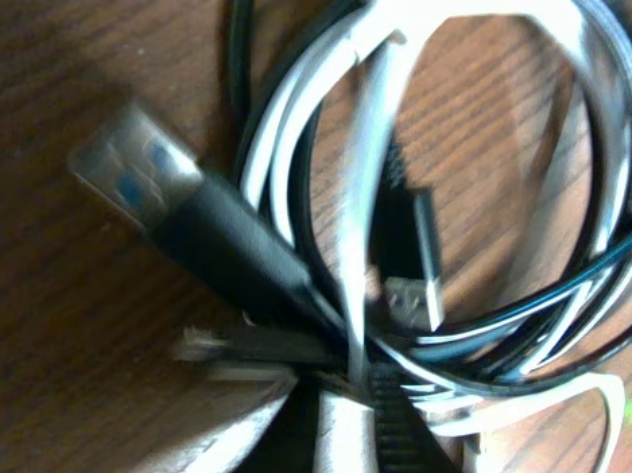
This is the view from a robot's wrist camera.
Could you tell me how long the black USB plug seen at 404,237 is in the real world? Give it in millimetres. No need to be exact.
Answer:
41 millimeters
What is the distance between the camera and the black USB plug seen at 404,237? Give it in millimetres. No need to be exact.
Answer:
94 millimeters
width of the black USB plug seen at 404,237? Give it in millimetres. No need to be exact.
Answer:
14 millimeters
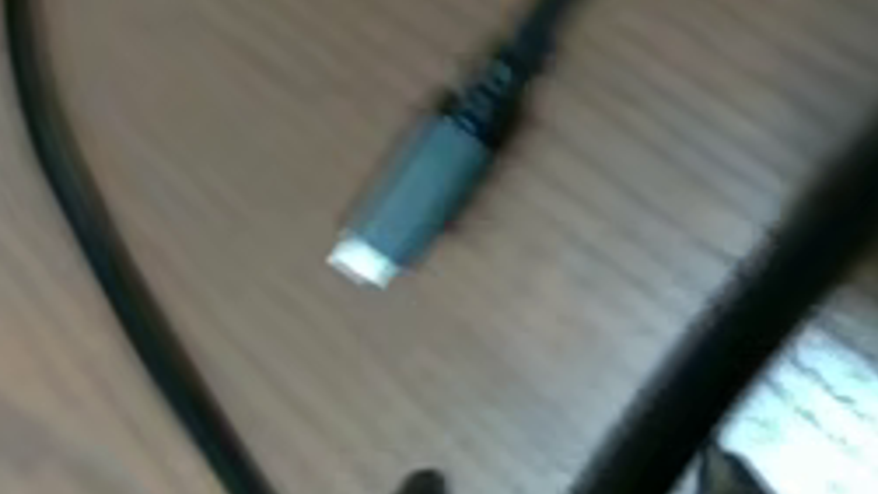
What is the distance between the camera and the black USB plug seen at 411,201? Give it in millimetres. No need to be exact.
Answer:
147 millimeters
